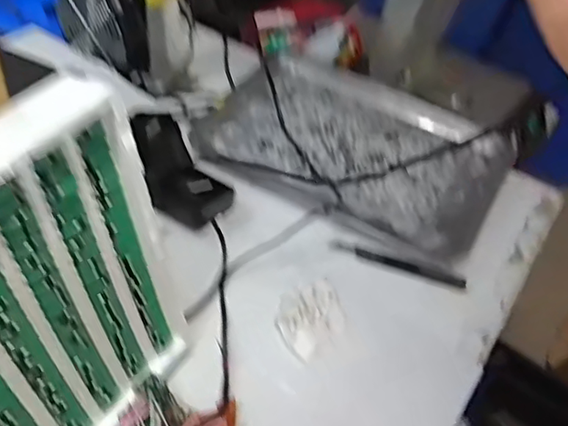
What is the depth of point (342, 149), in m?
0.72
